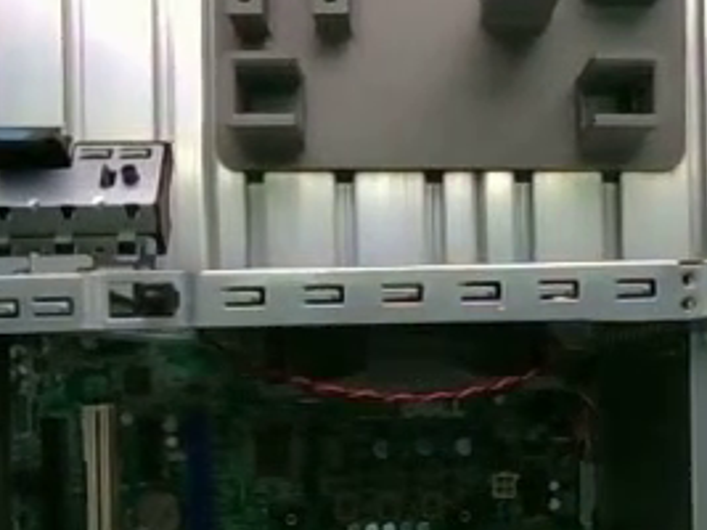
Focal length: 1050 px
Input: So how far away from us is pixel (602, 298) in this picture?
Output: approximately 11.5 in
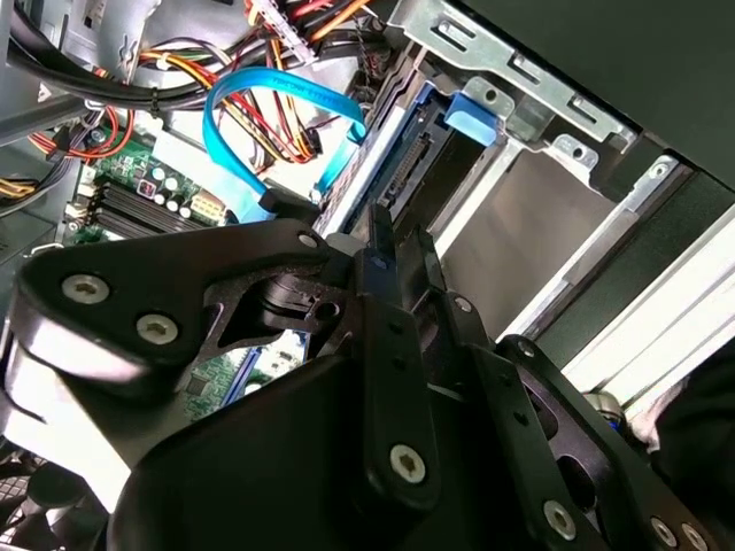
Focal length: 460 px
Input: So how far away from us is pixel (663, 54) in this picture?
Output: approximately 4.8 in
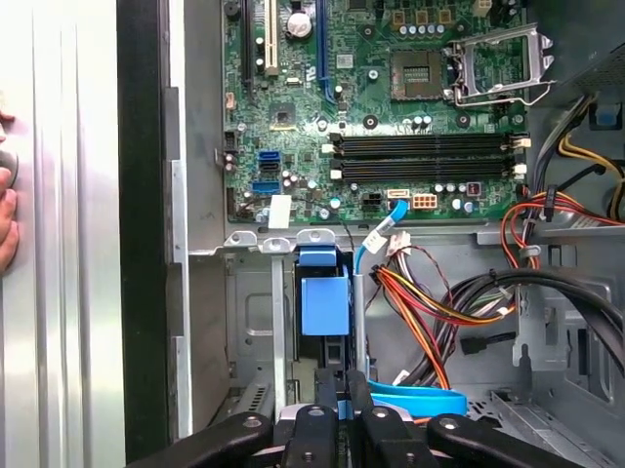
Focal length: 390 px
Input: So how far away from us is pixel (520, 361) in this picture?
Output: approximately 10.7 in
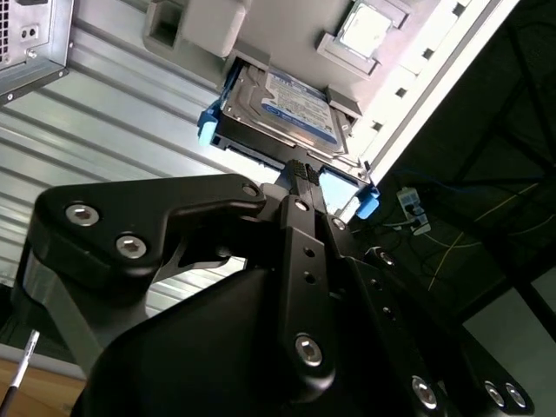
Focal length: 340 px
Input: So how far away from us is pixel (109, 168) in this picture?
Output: approximately 15.5 in
